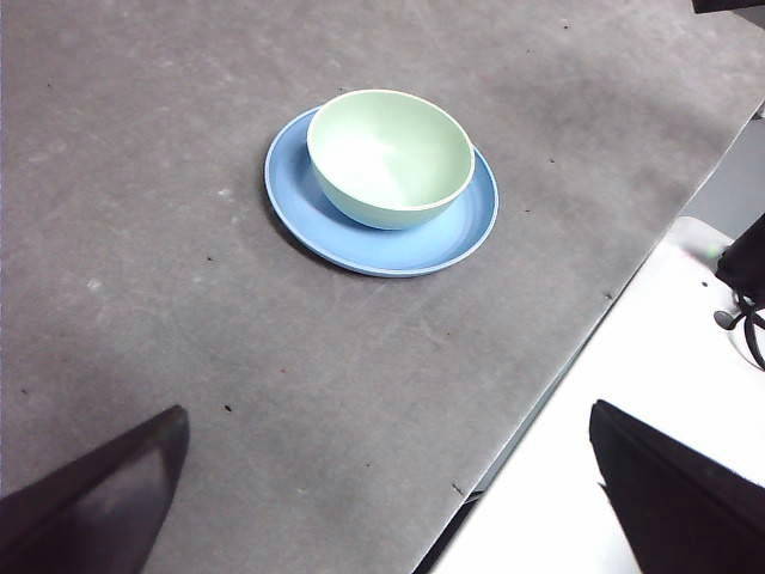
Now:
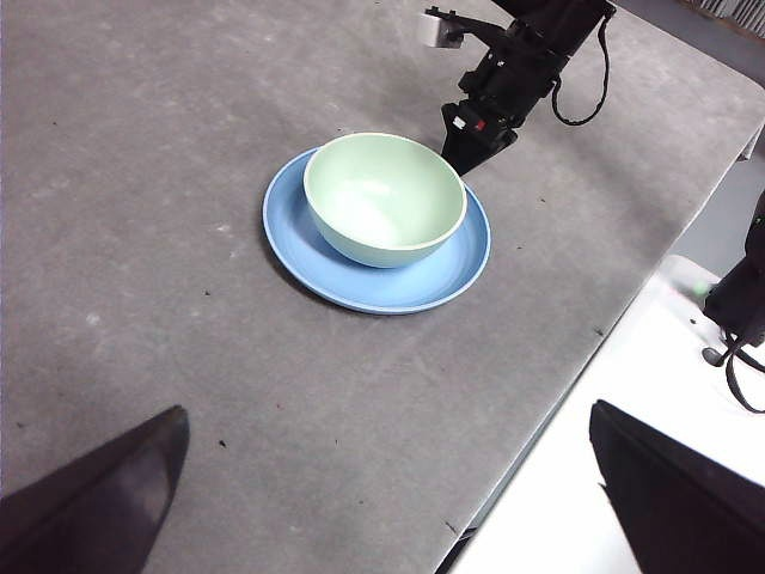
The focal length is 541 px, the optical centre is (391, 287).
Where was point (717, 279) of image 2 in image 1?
[730, 240]
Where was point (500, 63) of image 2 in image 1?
moved
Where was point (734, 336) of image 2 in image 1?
[748, 300]
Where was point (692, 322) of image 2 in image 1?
[704, 284]
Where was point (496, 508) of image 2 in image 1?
[503, 471]
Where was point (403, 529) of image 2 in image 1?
[410, 491]
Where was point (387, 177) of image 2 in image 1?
[392, 138]
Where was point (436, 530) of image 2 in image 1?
[443, 492]
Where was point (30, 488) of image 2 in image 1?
on the gripper
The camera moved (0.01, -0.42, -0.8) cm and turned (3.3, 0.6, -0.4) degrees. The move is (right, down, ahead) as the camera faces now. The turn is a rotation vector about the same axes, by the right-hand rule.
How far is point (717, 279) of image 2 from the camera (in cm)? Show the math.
Same point in image 1: (730, 240)
Lens distortion: small
Corrected for the turn = (730, 240) rotated by (-3.3, -0.6, 0.4) degrees = (721, 274)
Shift in y = 274 − 279 = -5 px, too small to triangulate
Depth ≈ 53.8 cm
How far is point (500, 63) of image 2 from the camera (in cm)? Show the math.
Same point in image 1: it moved, so can't triangulate
Depth ≈ 45.9 cm
